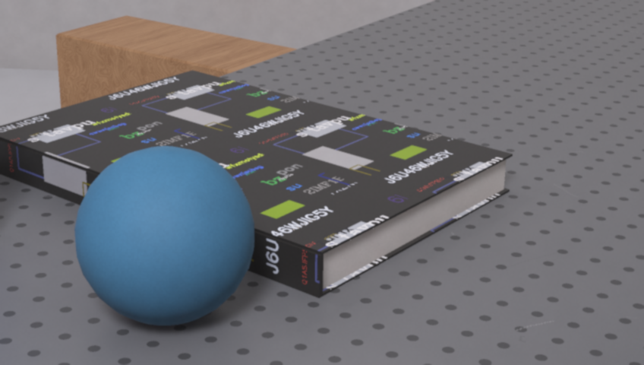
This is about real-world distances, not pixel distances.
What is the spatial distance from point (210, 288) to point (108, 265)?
0.032m

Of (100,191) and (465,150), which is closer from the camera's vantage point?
(100,191)

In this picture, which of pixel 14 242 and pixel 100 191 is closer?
pixel 100 191

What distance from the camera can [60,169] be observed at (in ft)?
1.504

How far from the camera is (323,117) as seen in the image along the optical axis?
0.513 metres

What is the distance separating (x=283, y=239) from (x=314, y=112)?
0.140 meters

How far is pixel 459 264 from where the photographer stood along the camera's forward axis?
1.353 ft

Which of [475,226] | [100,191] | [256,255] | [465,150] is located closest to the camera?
[100,191]

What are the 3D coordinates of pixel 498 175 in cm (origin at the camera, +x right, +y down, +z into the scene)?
(7.3, -0.3, 47.2)

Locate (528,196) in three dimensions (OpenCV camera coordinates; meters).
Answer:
(0.086, 0.006, 0.474)

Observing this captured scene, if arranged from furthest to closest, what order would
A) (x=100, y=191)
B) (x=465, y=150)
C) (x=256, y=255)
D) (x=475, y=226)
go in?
(x=465, y=150)
(x=475, y=226)
(x=256, y=255)
(x=100, y=191)

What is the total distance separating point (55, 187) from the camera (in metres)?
0.464

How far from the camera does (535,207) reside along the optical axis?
463 millimetres

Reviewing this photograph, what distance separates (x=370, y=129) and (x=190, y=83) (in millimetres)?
108

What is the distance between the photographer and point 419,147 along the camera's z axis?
1.569 feet

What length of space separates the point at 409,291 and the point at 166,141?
0.141 m

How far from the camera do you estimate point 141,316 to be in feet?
1.146

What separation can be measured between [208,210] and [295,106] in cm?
19.3

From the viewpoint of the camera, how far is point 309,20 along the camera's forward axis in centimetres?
299.8

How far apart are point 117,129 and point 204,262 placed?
0.553 ft

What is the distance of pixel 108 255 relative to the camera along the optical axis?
0.338m

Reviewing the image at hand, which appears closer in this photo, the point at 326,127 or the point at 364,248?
the point at 364,248

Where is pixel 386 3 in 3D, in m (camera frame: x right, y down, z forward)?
(0.169, -0.466, 2.964)
